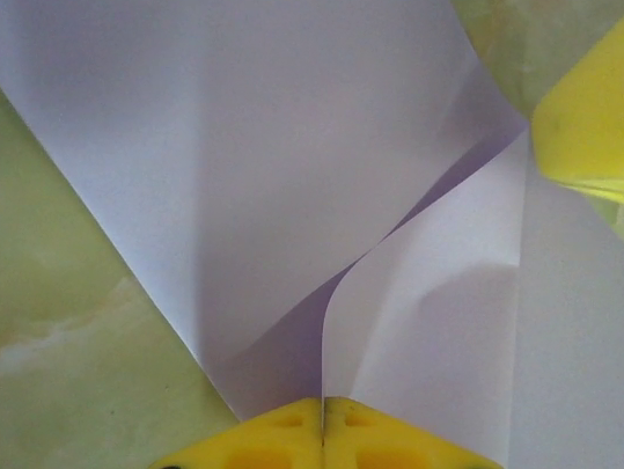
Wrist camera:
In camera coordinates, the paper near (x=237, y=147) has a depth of 9.6 centimeters.
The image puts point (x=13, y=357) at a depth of 8.0 centimeters.
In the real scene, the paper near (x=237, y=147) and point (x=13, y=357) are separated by 5.7 centimeters, point to point.
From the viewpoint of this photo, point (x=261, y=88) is 9.9 centimeters away.
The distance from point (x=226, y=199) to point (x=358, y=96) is 3.9 centimeters.
